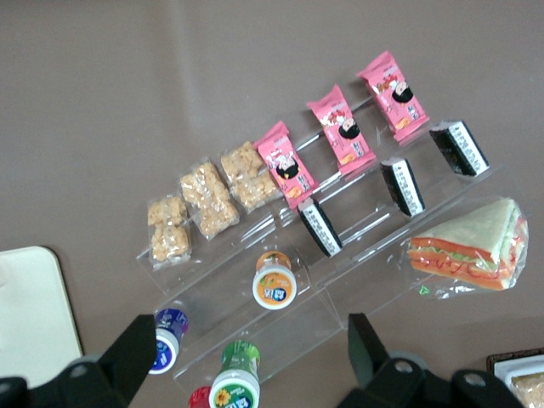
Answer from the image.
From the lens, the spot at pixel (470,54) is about 21.0 inches away.
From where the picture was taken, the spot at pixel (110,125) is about 21.5 inches away.
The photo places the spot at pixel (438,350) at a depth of 23.8 inches.
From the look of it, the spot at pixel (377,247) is 21.9 inches from the camera.
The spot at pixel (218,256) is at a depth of 22.6 inches.
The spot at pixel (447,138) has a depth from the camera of 16.7 inches.
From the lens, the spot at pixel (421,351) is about 23.8 inches away.
